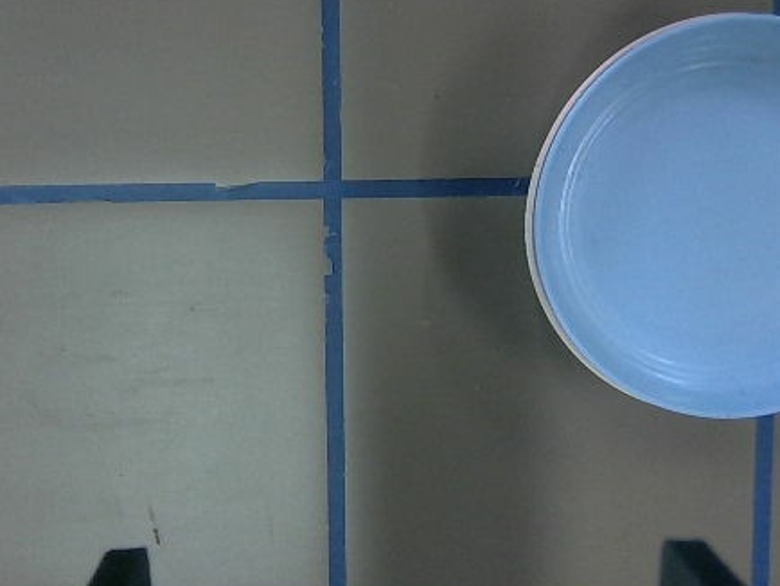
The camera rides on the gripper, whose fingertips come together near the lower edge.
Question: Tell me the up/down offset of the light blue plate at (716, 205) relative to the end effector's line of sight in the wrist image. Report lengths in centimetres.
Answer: Up: 5.8 cm.

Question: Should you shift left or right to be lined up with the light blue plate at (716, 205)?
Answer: Right.

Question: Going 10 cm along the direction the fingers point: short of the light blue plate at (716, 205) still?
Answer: Yes.

